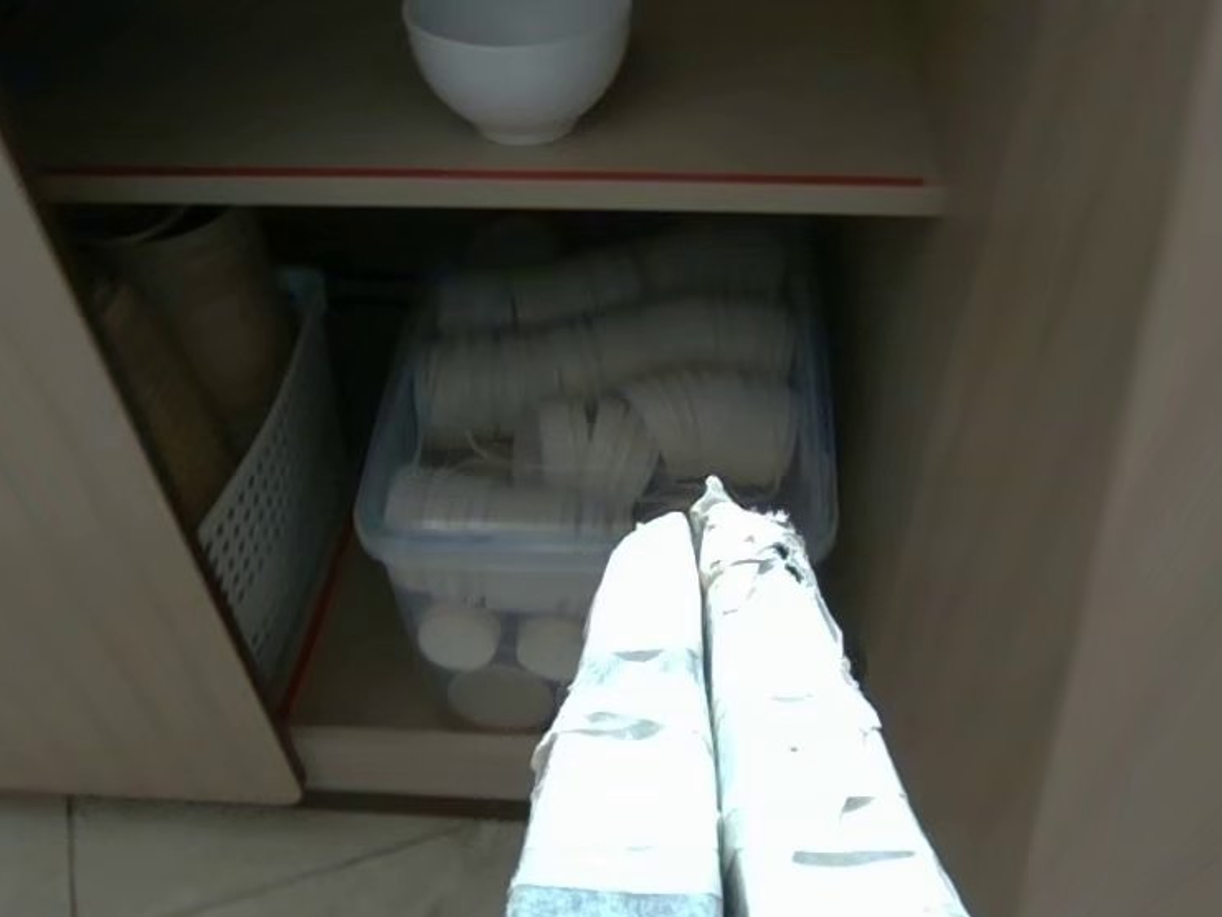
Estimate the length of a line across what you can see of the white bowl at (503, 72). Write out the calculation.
Actual size ~ 9.7 cm
Edge pixels: (423, 72), (615, 72)
Apparent size = 615 - 423 = 192 px
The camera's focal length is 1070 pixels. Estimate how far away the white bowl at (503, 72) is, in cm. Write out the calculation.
Depth = focal length * actual size / apparent size = 1070 * 9.7 / 192 = 54.1 cm
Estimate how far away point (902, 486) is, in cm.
59.6
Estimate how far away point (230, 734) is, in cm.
75.6
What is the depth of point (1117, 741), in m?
0.357
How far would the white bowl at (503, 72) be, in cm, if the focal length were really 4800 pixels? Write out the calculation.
Depth = focal length * actual size / apparent size = 4800 * 9.7 / 192 = 242.5 cm
